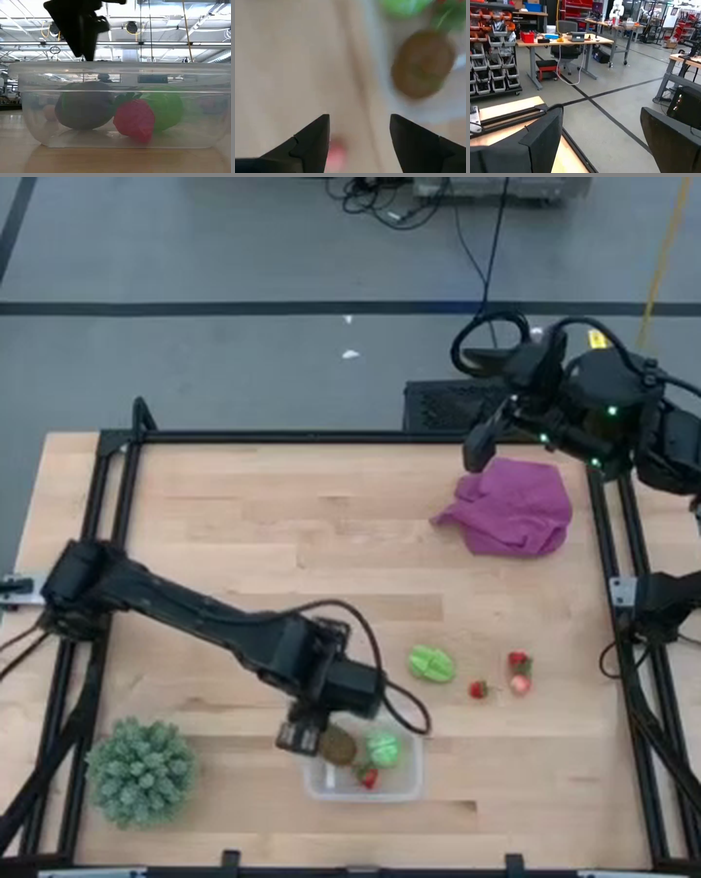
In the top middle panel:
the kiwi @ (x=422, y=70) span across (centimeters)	4.6
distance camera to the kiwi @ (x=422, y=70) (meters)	0.150
